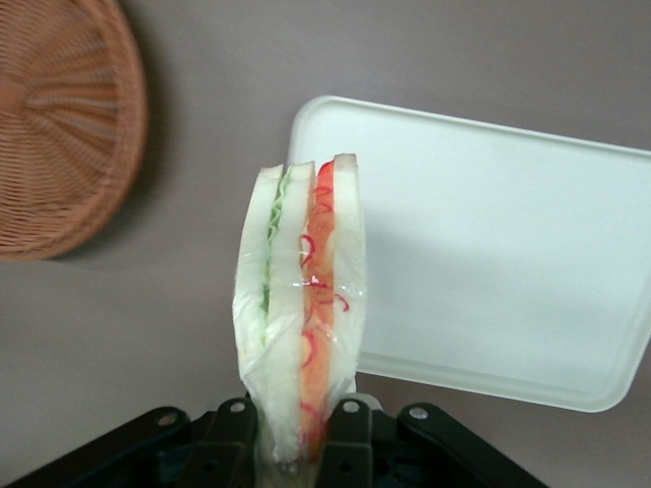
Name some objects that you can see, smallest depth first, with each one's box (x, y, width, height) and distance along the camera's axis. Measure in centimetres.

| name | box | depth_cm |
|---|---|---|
| brown wicker basket | [0, 0, 146, 261] | 36.4 |
| white plastic tray | [289, 97, 362, 315] | 38.7 |

